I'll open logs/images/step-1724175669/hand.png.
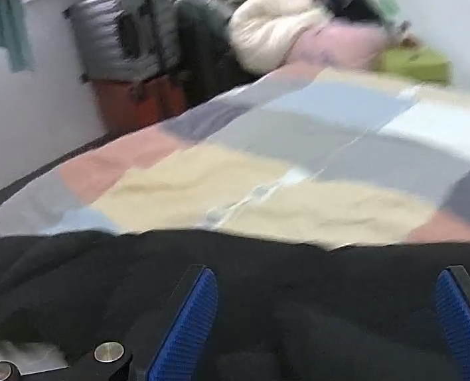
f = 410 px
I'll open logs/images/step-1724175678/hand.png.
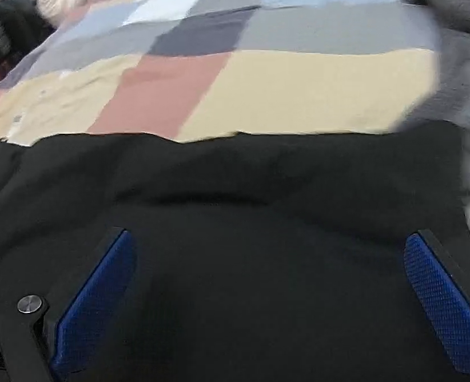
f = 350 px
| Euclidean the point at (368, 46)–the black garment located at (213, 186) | 35 centimetres |
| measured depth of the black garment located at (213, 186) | 19 centimetres |
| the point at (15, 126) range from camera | 56 centimetres |
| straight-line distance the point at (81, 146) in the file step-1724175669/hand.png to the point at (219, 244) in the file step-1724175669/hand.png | 192 centimetres |
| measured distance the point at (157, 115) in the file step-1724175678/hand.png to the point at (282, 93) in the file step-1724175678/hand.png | 17 centimetres |
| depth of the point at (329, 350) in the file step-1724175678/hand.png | 13 centimetres |
